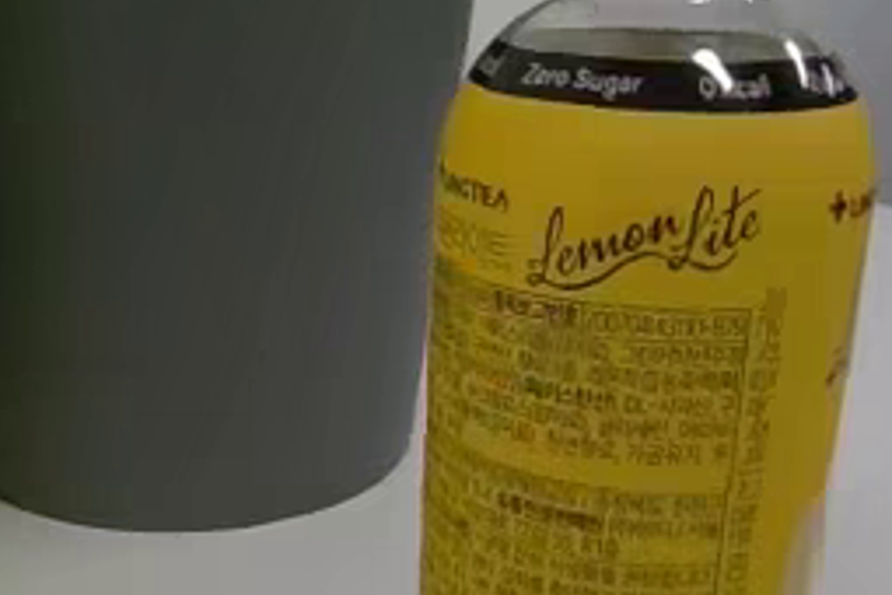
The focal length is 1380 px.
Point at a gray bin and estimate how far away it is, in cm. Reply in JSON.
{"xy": [183, 64], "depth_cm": 36.0}
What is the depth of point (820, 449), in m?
0.20
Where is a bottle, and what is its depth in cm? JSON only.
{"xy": [648, 243], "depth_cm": 17.8}
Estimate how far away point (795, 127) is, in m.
0.18
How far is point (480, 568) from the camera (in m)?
0.21
